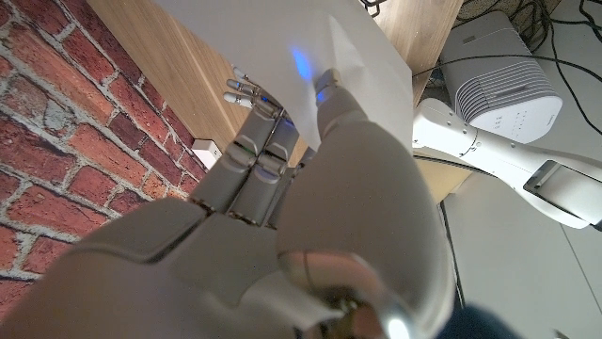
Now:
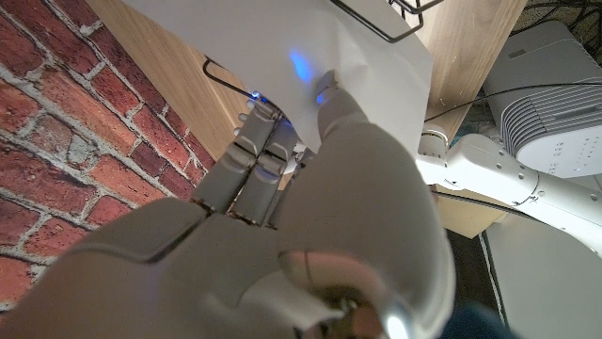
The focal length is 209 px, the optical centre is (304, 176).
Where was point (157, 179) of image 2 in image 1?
[137, 152]
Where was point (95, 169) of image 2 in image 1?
[74, 137]
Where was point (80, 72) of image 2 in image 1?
[50, 33]
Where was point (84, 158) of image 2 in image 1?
[61, 125]
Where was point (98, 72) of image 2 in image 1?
[69, 35]
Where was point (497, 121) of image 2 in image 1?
[452, 100]
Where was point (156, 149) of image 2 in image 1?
[134, 121]
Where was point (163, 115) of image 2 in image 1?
[139, 86]
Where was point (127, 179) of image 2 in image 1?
[107, 150]
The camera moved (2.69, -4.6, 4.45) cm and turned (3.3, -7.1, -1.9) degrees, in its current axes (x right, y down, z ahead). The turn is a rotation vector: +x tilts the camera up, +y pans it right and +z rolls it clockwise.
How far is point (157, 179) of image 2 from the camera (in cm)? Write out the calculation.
Match in image 1: (137, 152)
Lens distortion: small
Without the rotation = (137, 152) rotated by (-3.3, 7.1, 1.9) degrees = (177, 161)
Disparity in x = 177 - 157 = 20 px
Pixels from centre = 177 - 304 = -127 px
Depth = (focal length · move right - pixels from centre · move ahead) / disparity = (209 · 2.69 - (-127) · 4.45) / 20 = (562.21 - (-565.15)) / 20 = 1127.36 / 20 = 56.4 cm
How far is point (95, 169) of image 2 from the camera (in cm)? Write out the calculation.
Match in image 1: (74, 137)
Lens distortion: small
Without the rotation = (74, 137) rotated by (-3.3, 7.1, 1.9) degrees = (127, 147)
Disparity in x = 127 - 95 = 32 px
Pixels from centre = 127 - 304 = -177 px
Depth = (focal length · move right - pixels from centre · move ahead) / disparity = (209 · 2.69 - (-177) · 4.45) / 32 = (562.21 - (-787.65)) / 32 = 1349.86 / 32 = 42.2 cm
